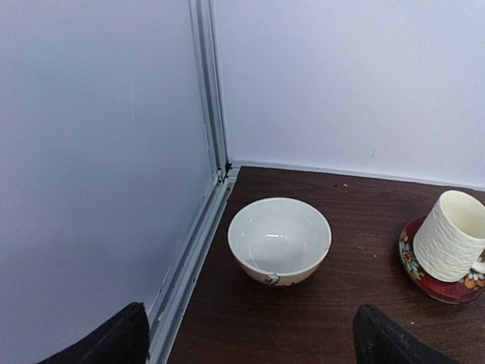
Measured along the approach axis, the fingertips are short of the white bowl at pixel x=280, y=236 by 8 inches.
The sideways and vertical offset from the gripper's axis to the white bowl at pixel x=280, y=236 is 1 inch right and 4 inches down.
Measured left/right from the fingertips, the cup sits 9 inches right.
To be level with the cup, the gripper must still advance 5 inches.
